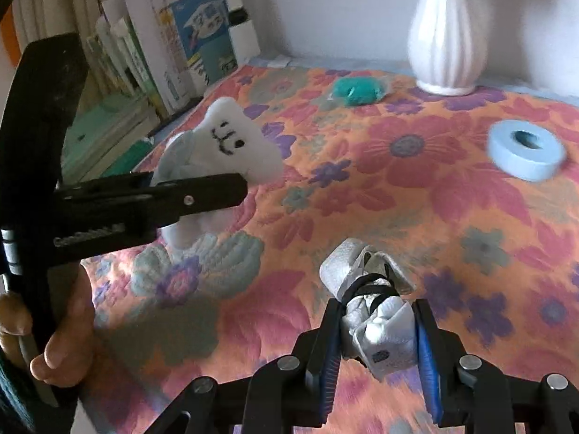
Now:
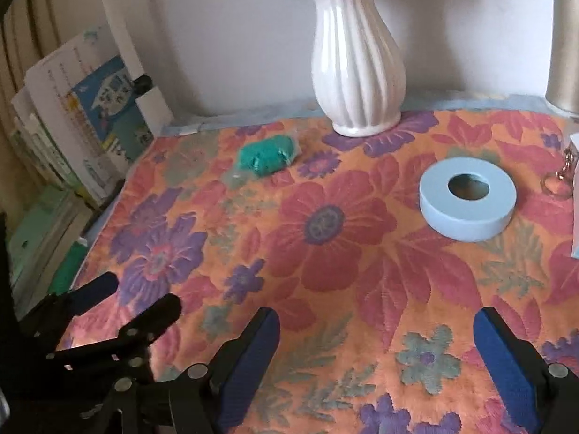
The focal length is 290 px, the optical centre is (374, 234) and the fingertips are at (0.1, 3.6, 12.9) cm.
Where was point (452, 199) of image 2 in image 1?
[515, 144]
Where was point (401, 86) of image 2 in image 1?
[481, 64]
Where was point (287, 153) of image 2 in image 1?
[379, 91]
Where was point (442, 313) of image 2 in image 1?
[498, 220]
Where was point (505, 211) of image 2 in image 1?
[554, 159]
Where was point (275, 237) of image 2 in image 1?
[363, 147]
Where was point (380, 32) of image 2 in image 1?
[473, 17]
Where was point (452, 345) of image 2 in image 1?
[504, 243]
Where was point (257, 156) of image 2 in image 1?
[352, 87]
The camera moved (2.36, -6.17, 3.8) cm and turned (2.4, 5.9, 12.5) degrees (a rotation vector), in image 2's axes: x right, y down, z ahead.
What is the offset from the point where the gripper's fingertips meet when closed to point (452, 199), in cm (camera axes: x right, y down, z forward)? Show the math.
Match in image 1: (515, 144)
Lens distortion: too large to triangulate
Depth by eye ≈ 18.1 cm
Right of the camera = (x - centre x) × depth / focal length = (452 - 374) × 18.1 / 290 = 4.9 cm
Down from the camera = (y - centre y) × depth / focal length = (199 - 234) × 18.1 / 290 = -2.2 cm
Offset = (right, down, depth) - fingertips = (4.9, -2.2, 18.1) - (0.1, 3.6, 12.9) = (4.8, -5.8, 5.2) cm
Is that point where the fingertips would close? no
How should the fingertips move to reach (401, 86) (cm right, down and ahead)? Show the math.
Match in image 1: (481, 64)
Lens distortion: too large to triangulate
Depth by eye ≈ 25.2 cm
Right of the camera ≈ 2.6 cm
Down from the camera ≈ -14.3 cm
Offset = (right, down, depth) - fingertips = (2.6, -14.3, 25.2) - (0.1, 3.6, 12.9) = (2.5, -17.9, 12.3) cm
Is that point where the fingertips would close? no
